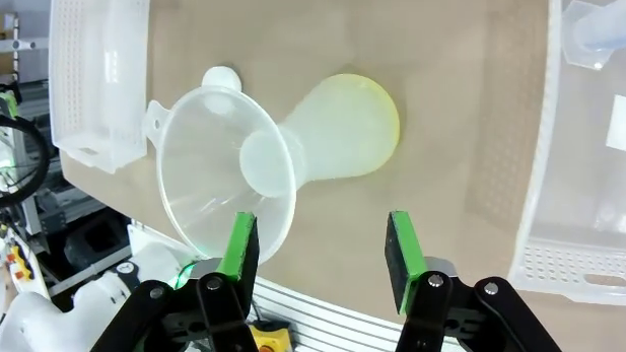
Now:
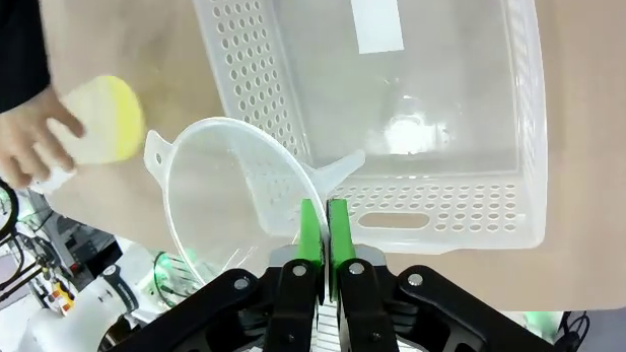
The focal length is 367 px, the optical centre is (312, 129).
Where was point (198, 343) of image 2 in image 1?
on the gripper
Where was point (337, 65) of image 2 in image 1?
[585, 148]
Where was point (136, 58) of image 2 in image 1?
[342, 60]
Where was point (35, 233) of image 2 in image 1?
[8, 188]
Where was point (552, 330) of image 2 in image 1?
out of view
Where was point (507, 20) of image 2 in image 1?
out of view
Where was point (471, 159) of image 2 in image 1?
out of view
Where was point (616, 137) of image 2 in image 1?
out of view
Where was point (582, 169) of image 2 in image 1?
out of view
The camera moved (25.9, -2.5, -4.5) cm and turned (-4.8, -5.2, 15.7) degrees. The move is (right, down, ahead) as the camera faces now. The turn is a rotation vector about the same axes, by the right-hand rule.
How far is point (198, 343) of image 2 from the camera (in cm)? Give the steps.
Match in image 1: it moves with the camera, so can't triangulate
Depth by eye ≈ 8.1 cm
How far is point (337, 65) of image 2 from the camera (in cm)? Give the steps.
Match in image 1: (585, 148)
Lens distortion: too large to triangulate
Depth by eye ≈ 30.3 cm
